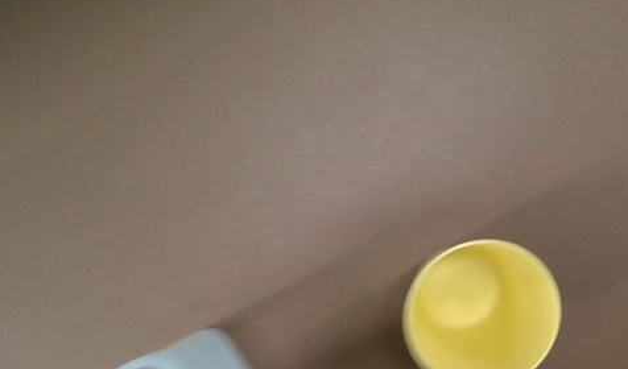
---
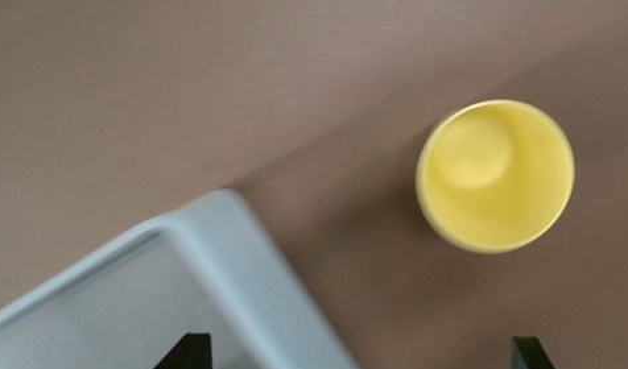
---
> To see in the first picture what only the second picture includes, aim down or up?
down
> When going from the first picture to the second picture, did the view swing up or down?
down
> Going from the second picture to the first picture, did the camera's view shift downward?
no
